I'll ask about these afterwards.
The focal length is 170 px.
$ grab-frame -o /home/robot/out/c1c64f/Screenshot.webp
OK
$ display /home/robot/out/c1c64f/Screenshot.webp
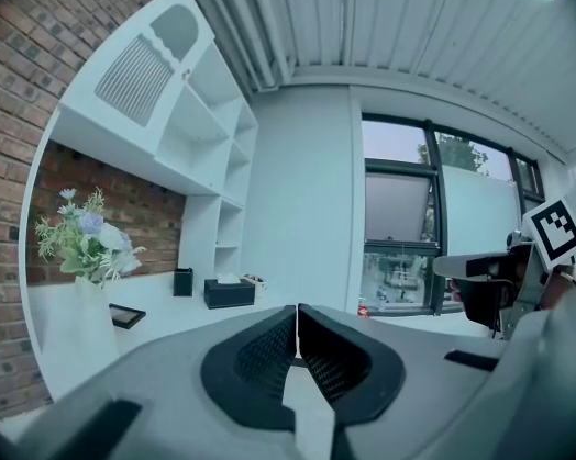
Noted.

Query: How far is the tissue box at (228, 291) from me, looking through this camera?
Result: 65.3 cm
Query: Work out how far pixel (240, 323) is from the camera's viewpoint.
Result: 8.7 cm
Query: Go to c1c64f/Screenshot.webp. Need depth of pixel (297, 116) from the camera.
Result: 138.7 cm
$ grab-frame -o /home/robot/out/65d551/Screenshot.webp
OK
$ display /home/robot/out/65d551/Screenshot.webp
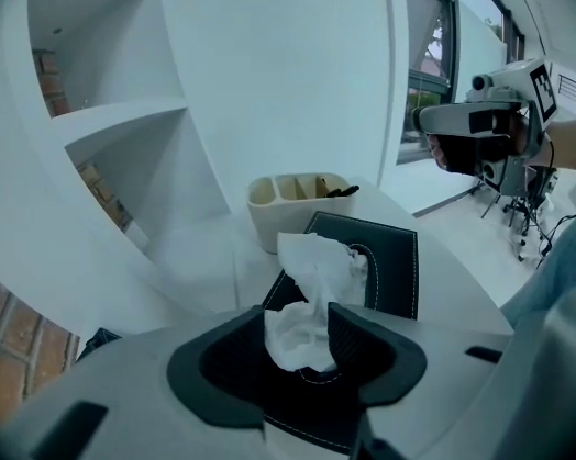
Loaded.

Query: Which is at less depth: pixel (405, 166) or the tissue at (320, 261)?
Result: the tissue at (320, 261)
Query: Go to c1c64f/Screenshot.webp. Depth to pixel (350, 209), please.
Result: 123.3 cm
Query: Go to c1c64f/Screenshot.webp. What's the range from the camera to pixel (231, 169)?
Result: 107.3 cm
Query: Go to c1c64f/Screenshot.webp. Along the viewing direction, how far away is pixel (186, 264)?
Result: 78.4 cm
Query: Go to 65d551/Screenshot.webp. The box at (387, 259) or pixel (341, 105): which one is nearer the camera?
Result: the box at (387, 259)
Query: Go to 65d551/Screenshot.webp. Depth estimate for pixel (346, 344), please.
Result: 7.4 cm
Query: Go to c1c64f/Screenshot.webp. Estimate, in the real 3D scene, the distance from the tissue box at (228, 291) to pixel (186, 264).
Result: 31.9 cm
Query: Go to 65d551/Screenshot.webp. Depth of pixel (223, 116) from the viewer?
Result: 47.2 cm
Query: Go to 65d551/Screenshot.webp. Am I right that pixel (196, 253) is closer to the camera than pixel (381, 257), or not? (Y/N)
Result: N
